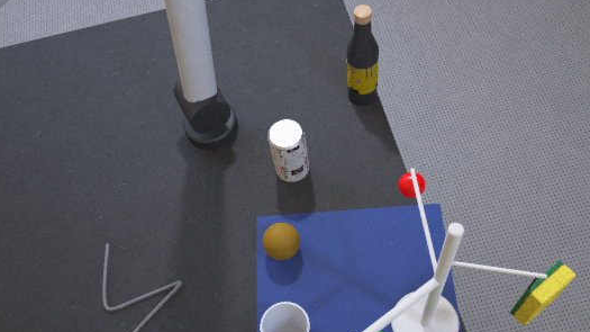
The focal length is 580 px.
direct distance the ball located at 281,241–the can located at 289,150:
16.1 cm.
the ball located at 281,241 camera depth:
99.3 cm.
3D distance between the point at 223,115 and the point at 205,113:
4.2 cm.
